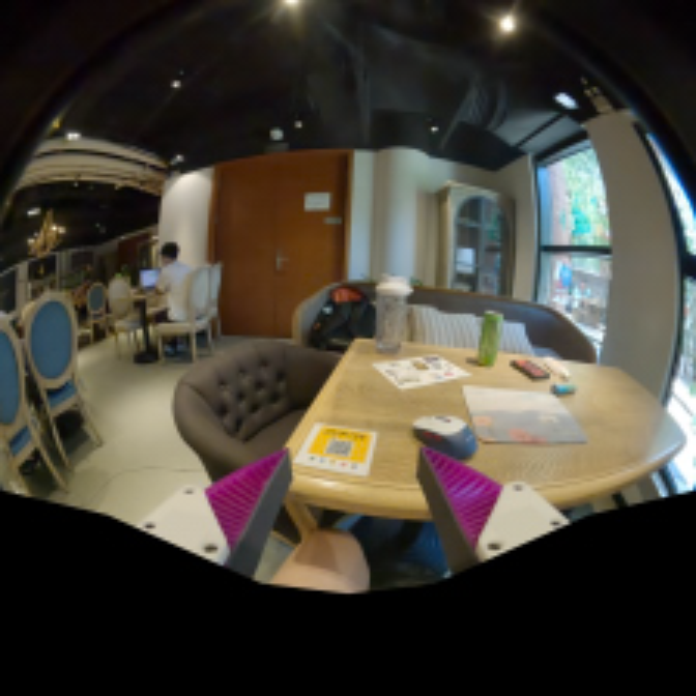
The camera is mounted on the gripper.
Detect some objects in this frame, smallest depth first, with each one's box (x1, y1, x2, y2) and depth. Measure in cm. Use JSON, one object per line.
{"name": "computer mouse", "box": [413, 416, 478, 460], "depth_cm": 35.2}
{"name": "yellow QR code card", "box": [295, 423, 376, 475], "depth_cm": 37.7}
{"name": "white printed paper", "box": [373, 354, 469, 388], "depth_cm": 66.1}
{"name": "green bottle", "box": [478, 311, 503, 367], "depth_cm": 67.7}
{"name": "clear plastic bottle", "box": [376, 277, 413, 354], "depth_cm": 71.0}
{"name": "brown leather armchair", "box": [174, 339, 342, 544], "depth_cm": 76.3}
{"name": "striped pillow", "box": [410, 304, 534, 354], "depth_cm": 148.6}
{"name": "black backpack", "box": [308, 286, 376, 351], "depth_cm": 162.5}
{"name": "brown wooden door", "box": [214, 152, 348, 339], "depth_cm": 327.0}

